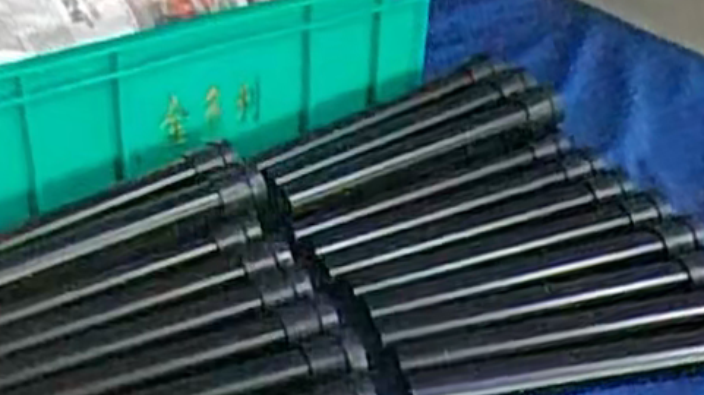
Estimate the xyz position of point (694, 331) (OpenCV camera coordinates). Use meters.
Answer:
(0.210, 0.082, 0.645)

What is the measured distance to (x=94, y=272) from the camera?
650 millimetres

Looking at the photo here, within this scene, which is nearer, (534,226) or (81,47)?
(81,47)

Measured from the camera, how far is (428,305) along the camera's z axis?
66.0cm

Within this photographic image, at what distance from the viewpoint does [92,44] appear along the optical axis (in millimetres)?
666

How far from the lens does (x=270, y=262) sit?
0.679m

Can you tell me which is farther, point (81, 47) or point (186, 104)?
point (186, 104)

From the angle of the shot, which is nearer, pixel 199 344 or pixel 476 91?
pixel 199 344

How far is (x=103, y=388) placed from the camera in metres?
0.585

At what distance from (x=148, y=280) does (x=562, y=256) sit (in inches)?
10.80

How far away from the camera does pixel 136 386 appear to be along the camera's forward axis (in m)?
0.586

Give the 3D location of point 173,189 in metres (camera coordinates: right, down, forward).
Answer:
(-0.120, -0.006, 0.692)

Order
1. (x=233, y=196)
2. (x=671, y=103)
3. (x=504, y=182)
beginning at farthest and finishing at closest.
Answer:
(x=671, y=103) → (x=504, y=182) → (x=233, y=196)

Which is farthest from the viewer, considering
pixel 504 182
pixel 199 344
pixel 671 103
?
pixel 671 103

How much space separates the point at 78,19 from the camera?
2.321 ft

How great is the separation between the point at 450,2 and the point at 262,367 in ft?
1.829

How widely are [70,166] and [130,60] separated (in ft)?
0.298

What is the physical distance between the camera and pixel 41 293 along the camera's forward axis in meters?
0.638

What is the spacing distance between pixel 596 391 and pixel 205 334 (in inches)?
9.19

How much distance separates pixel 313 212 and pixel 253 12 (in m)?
0.149

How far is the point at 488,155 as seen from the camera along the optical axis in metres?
0.792

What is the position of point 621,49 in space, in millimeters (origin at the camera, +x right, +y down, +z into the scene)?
(264, -146, 1021)

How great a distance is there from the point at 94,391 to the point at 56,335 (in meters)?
0.053
